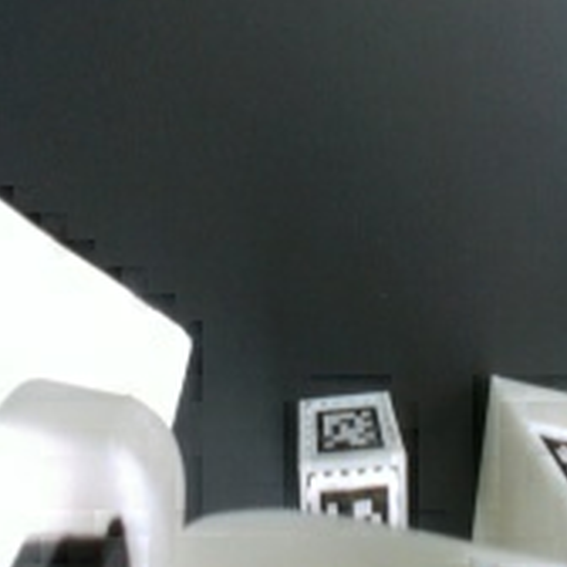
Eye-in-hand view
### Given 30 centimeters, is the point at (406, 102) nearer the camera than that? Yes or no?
yes

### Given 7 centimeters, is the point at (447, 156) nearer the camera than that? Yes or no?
no

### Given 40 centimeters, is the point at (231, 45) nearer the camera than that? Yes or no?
yes

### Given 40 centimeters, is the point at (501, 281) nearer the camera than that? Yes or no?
yes

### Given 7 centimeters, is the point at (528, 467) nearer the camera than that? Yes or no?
no

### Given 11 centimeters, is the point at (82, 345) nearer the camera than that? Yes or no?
no

